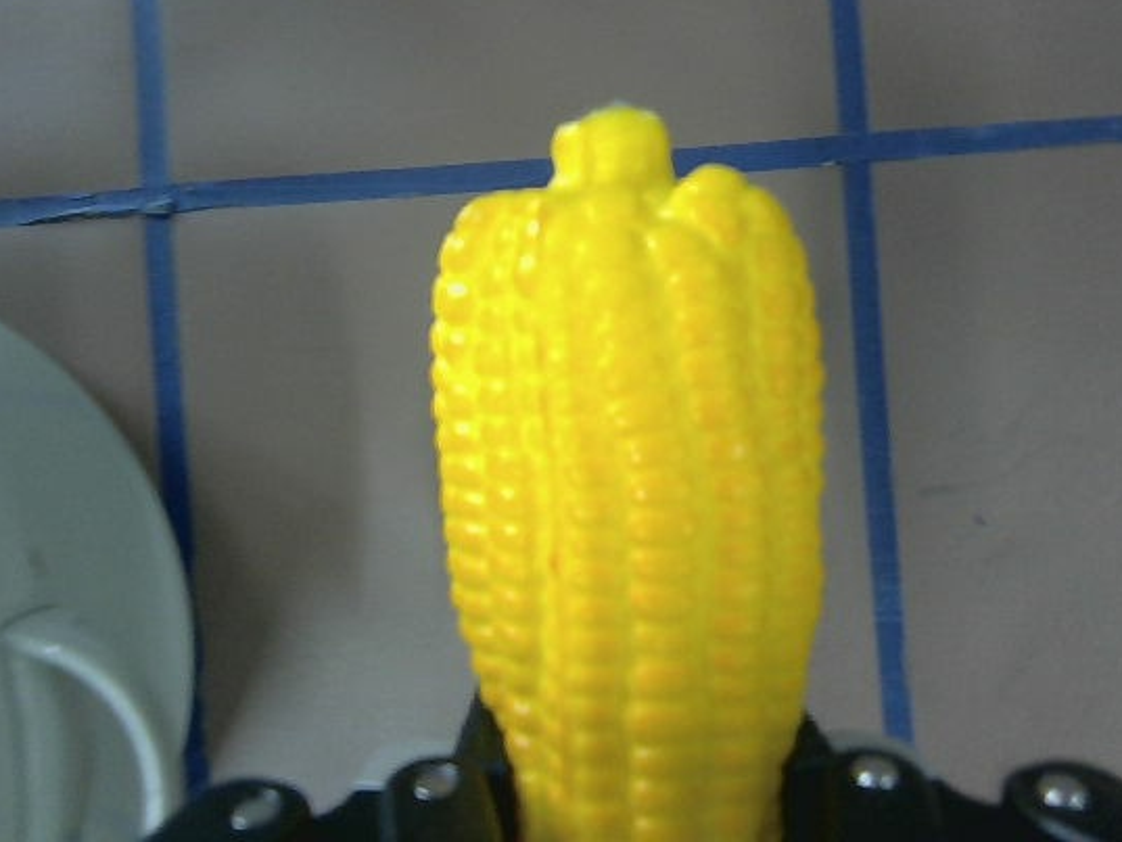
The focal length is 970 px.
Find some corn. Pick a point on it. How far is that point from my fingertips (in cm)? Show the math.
Where the fingertips would meet: pixel (625, 697), depth ≈ 16.0 cm
Corn: pixel (627, 349), depth ≈ 12.0 cm
Ahead = object depth − fingertip depth = 12.0 − 16.0 = -4.0 cm
Right of the fingertips ≈ -0.2 cm
Down from the fingertips ≈ -5.8 cm
Total distance = √(ahead² + right² + down²) = √((-4.0)² + (-0.2)² + (-5.8)²) = 7.0 cm
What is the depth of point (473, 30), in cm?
33.1
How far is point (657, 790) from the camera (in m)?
0.116
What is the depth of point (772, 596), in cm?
12.0
